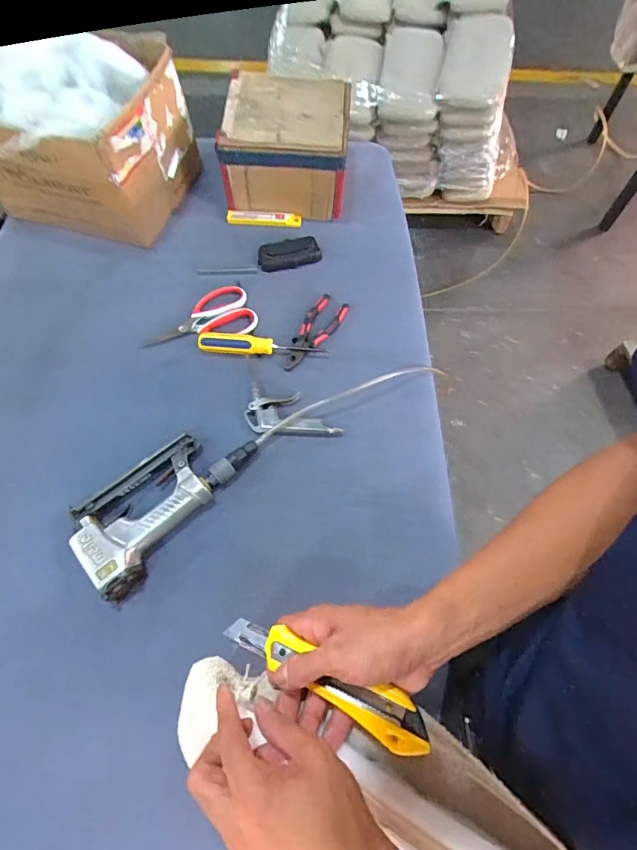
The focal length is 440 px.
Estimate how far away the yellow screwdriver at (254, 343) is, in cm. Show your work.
Opposite edges: (197, 342), (324, 350)
Actual size across the line of sight ≈ 19.6 cm
Size in pixels = √((324 - 197)² + (350 - 342)²) = 127 px
Distance = focal length × actual size / size in pixels = 440 × 19.6 / 127 = 67.9 cm
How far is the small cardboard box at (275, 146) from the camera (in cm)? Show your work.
Opposite edges: (276, 75), (276, 215)
Actual size across the line of sight ≈ 25.6 cm
Size in pixels = 215 - 75 = 140 px
Distance = focal length × actual size / size in pixels = 440 × 25.6 / 140 = 80.5 cm
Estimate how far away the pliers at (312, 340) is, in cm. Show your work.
Opposite edges: (343, 303), (289, 371)
Actual size across the line of sight ≈ 13.7 cm
Size in pixels = √((343 - 289)² + (371 - 303)²) = 87 px
Distance = focal length × actual size / size in pixels = 440 × 13.7 / 87 = 69.3 cm
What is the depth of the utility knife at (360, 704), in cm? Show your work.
Opposite edges: (236, 620), (430, 748)
Actual size across the line of sight ≈ 18.2 cm
Size in pixels = √((430 - 236)² + (748 - 620)²) = 232 px
Distance = focal length × actual size / size in pixels = 440 × 18.2 / 232 = 34.5 cm
